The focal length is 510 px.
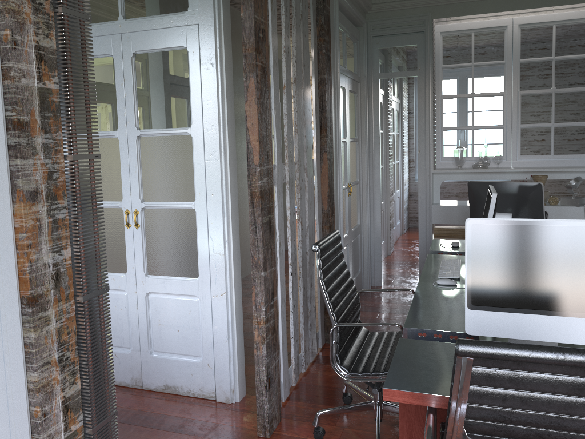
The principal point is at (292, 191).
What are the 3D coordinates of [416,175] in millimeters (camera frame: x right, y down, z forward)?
(2170, -271, 8876)

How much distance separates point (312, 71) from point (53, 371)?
264cm

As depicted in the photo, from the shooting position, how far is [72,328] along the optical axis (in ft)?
4.68

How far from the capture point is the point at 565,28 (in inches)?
190

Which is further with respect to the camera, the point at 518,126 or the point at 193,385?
the point at 518,126

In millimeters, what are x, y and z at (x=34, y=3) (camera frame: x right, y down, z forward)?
(-662, -481, 1298)

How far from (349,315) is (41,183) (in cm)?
171

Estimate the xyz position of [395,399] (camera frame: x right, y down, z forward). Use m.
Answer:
(0.32, 0.65, 1.58)

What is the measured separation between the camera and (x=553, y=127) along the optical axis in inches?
194

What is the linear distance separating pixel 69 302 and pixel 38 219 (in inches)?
10.2

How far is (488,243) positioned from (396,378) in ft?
1.90

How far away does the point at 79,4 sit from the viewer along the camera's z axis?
4.66ft

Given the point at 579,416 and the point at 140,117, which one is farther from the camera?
the point at 140,117

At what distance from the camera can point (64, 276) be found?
4.58 ft

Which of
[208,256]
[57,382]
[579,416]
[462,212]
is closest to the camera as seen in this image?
[579,416]

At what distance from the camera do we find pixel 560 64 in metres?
4.87

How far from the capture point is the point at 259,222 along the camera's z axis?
8.20 ft

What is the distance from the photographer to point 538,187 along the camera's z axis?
10.3 ft

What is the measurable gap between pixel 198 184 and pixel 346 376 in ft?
4.31

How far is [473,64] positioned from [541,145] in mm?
1043

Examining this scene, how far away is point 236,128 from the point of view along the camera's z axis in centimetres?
562

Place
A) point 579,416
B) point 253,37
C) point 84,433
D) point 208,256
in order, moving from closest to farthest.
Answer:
1. point 579,416
2. point 84,433
3. point 253,37
4. point 208,256

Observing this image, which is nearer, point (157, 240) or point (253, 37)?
point (253, 37)
